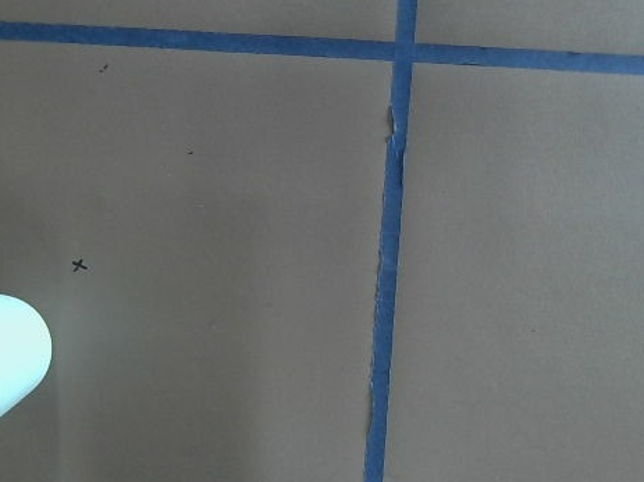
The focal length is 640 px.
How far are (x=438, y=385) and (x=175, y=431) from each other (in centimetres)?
14.3

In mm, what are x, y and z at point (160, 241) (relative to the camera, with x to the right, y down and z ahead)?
(-87, 0, 342)

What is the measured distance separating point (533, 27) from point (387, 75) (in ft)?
0.264

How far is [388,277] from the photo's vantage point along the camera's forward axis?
0.343 metres

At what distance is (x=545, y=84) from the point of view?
348 mm

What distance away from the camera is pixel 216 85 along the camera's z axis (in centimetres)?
34.5

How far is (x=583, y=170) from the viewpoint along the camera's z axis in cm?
34.6

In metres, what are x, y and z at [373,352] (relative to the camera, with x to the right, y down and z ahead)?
(0.027, 0.059, 0.341)

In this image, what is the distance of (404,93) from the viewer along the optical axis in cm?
34.6

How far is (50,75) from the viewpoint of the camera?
34.4 centimetres

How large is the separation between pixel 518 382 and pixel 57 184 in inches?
10.54

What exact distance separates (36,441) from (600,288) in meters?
0.312

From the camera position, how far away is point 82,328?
0.340 m

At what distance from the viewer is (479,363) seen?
34.2 cm

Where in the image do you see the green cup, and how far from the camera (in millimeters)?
(15, 354), 280 millimeters
